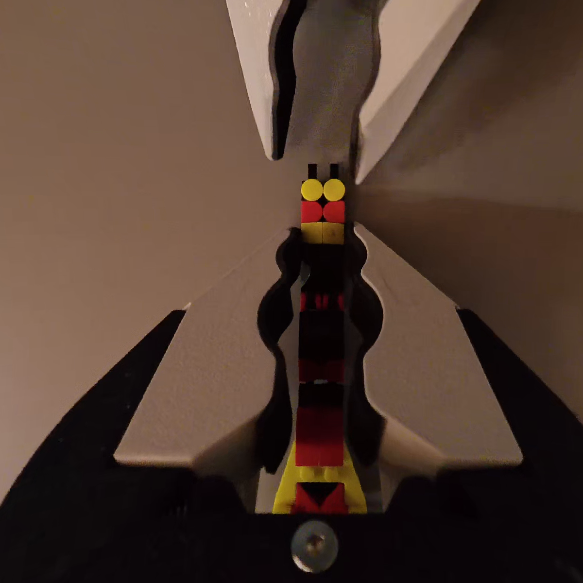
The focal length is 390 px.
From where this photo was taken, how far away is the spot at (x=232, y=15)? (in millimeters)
111 millimeters
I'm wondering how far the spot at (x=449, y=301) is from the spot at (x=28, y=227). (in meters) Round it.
0.16 meters
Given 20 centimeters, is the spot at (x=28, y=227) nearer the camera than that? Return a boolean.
true
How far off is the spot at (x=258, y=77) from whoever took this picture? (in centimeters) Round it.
12 centimeters
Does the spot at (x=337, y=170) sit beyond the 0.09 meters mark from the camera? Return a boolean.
true
